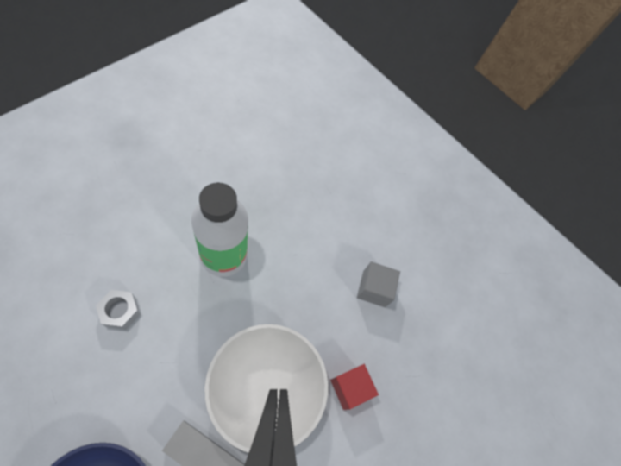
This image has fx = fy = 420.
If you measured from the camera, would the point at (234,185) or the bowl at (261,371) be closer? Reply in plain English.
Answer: In this photo, of the point at (234,185) and the bowl at (261,371), the one closer to the camera is the bowl at (261,371).
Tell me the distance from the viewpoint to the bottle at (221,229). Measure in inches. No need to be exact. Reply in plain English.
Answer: The range from the camera to the bottle at (221,229) is 14 in.
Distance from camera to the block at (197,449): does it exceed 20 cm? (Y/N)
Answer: Y
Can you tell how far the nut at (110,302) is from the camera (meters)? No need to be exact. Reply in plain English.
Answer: The nut at (110,302) appears at a camera distance of 0.40 m.
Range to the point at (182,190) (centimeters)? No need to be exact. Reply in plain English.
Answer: The estimated depth of the point at (182,190) from the camera is 47 cm.
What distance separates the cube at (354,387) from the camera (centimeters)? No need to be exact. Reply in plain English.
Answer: From the viewpoint of this photo, the cube at (354,387) is 38 cm away.
